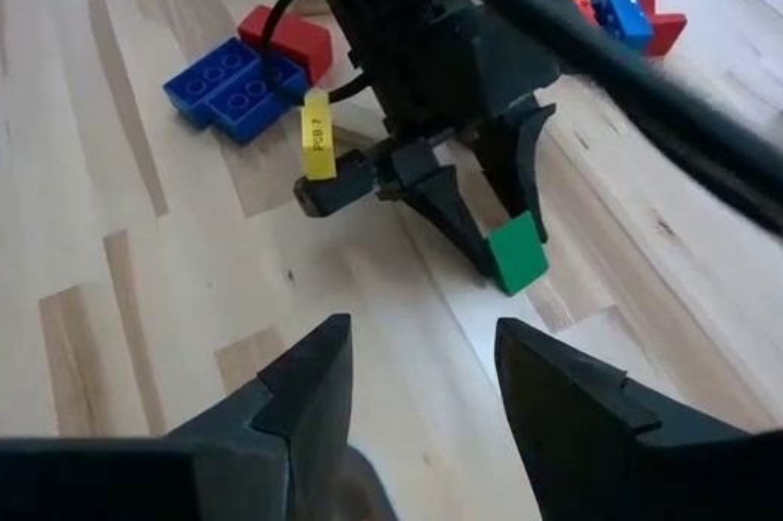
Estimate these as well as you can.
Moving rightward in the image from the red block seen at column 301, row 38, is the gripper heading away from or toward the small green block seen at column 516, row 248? Toward.
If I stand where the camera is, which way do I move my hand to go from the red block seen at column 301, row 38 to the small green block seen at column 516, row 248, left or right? Right.
